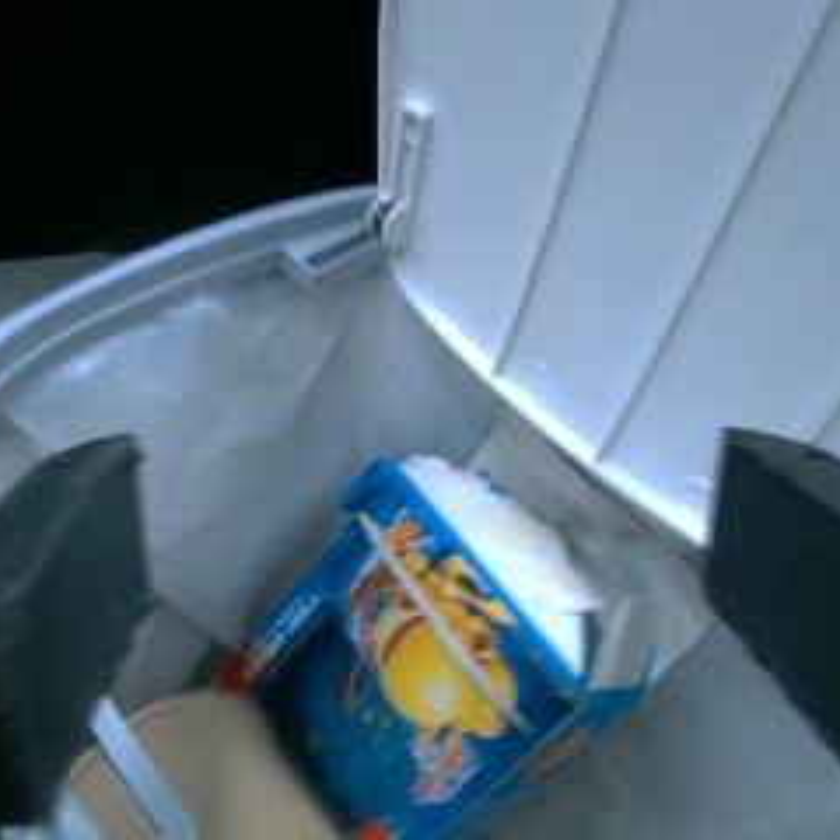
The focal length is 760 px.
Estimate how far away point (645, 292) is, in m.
0.150
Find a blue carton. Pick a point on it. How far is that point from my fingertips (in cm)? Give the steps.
Where the fingertips would meet: pixel (422, 464), depth ≈ 11.2 cm
Blue carton: pixel (407, 680), depth ≈ 21.5 cm
Forward = object depth - fingertip depth = 21.5 - 11.2 = 10.3 cm
Right of the fingertips ≈ 0.4 cm
Down from the fingertips ≈ 6.7 cm
Total distance = √(forward² + right² + down²) = √(10.3² + 0.4² + 6.7²) = 12.3 cm
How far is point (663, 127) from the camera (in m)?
0.134
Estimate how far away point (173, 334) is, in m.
0.175
